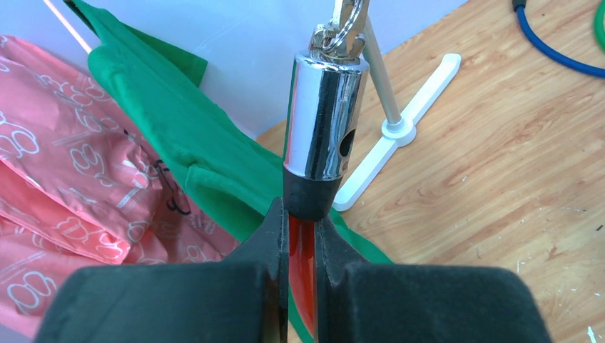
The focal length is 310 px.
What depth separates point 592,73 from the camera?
482 mm

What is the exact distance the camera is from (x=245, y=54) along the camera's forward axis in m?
0.581

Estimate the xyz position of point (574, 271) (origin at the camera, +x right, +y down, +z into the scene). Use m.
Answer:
(0.327, 0.119, 0.373)

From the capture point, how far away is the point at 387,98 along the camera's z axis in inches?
19.07

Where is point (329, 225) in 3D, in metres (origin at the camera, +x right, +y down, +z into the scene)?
(0.008, 0.019, 0.116)

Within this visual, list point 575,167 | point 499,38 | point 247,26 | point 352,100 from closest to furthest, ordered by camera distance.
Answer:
point 352,100 → point 575,167 → point 247,26 → point 499,38

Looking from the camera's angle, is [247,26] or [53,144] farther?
[247,26]

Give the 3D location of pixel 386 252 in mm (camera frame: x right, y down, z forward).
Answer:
(121, 120, 476)

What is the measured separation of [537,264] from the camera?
0.391 metres

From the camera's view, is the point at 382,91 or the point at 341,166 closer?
the point at 341,166

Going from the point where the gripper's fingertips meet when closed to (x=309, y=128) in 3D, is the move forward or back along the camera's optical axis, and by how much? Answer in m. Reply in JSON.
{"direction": "back", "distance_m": 0.045}

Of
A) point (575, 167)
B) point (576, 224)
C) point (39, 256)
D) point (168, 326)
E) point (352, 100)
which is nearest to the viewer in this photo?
point (168, 326)

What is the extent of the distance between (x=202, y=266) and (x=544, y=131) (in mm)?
580

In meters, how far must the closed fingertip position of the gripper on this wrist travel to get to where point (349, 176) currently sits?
0.426

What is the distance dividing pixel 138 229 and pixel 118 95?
0.564 feet

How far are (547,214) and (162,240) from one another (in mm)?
525

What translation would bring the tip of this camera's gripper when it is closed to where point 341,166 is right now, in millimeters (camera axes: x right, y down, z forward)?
(13, -21, -35)

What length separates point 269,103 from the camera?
2.223 ft

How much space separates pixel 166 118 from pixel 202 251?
306 mm

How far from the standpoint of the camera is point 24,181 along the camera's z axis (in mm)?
291

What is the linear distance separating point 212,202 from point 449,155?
17.18 inches

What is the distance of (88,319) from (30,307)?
30.5cm

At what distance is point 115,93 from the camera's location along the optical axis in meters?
0.202

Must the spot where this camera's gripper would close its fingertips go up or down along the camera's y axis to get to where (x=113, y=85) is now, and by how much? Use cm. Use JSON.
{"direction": "up", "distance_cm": 7.8}

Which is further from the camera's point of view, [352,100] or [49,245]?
[49,245]

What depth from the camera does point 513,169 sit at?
0.461m

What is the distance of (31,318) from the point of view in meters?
0.239
